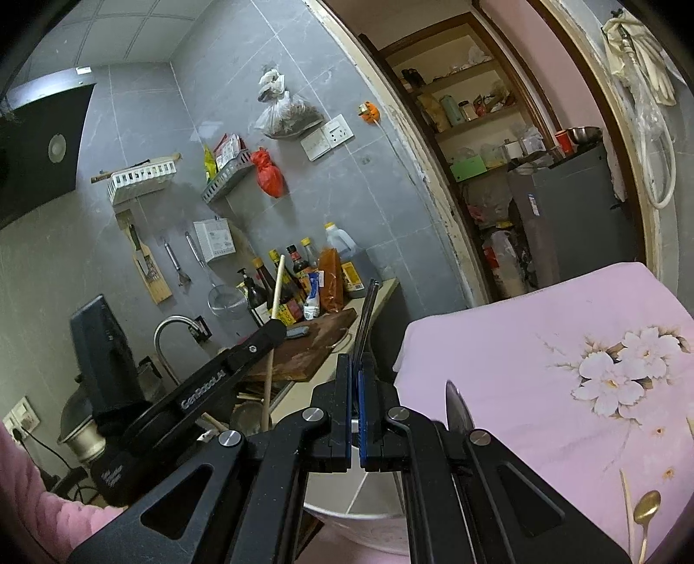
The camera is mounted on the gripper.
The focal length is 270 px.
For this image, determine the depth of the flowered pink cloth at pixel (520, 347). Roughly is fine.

31 centimetres or so.

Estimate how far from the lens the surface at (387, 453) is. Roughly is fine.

Its depth is about 7 centimetres.

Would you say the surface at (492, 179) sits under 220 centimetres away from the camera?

yes

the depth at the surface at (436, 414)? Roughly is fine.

29 centimetres.

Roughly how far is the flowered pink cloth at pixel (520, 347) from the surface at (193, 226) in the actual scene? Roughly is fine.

Best guess: 105 centimetres.

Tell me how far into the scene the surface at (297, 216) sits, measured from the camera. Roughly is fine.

Roughly 91 centimetres from the viewpoint.

